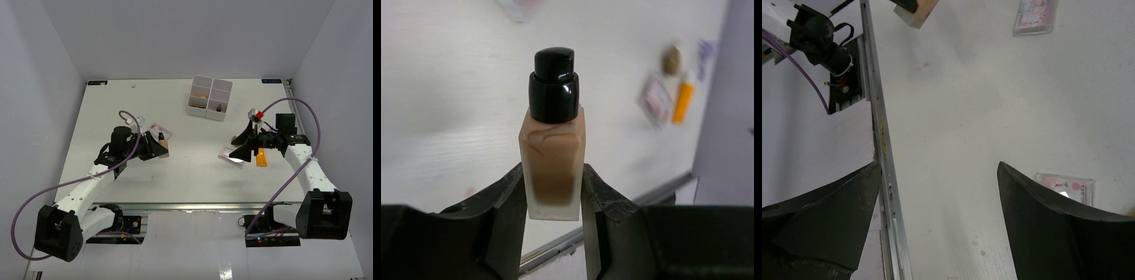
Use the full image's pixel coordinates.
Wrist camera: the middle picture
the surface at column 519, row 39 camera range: 9.4 inches
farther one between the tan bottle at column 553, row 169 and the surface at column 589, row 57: the surface at column 589, row 57
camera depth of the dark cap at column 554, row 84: 3.7 inches
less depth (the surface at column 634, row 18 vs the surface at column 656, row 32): the surface at column 634, row 18
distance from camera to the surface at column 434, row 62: 7.5 inches
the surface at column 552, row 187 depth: 4.7 inches
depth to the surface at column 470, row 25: 8.0 inches
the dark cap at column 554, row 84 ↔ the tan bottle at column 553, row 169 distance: 1.6 inches
